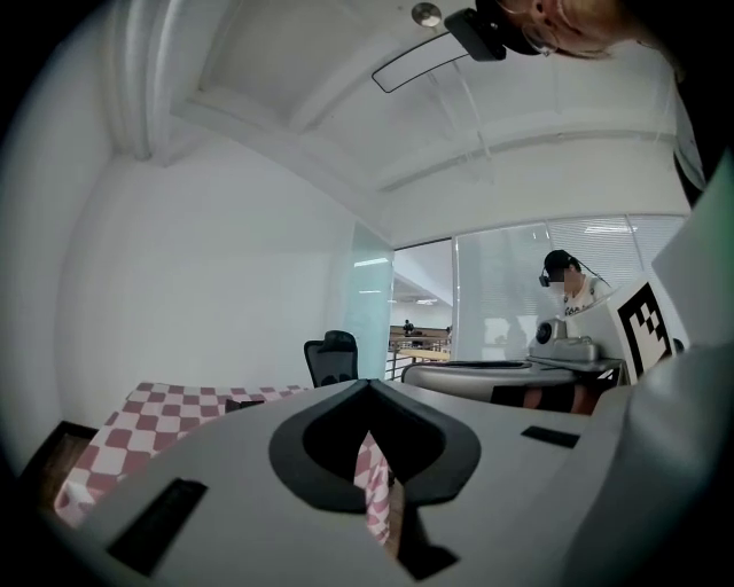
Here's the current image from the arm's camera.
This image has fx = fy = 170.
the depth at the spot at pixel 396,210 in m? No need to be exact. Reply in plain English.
2.6m or so.
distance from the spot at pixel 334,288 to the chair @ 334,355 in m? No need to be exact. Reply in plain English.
It comes to 0.7m.
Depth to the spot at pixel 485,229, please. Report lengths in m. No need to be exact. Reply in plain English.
Around 1.8m.
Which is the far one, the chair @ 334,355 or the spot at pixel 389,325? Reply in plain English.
My answer is the spot at pixel 389,325.
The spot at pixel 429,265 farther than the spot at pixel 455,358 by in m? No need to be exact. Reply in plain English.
1.1m, approximately.
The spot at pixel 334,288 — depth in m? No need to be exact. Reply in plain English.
1.8m.
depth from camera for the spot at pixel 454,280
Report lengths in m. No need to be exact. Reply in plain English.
I'd estimate 1.9m.
